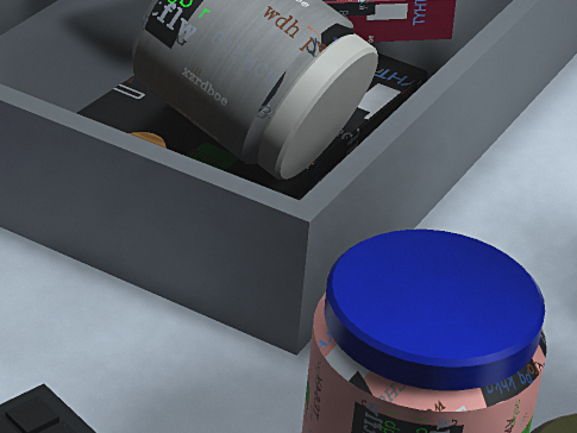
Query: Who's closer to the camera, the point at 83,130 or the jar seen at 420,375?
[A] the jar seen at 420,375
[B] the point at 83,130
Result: A
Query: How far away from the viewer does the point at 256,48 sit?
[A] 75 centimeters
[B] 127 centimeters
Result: A
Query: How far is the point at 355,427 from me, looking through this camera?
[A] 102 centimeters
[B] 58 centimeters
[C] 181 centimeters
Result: B
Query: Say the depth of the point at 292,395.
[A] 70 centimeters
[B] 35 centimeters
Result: A
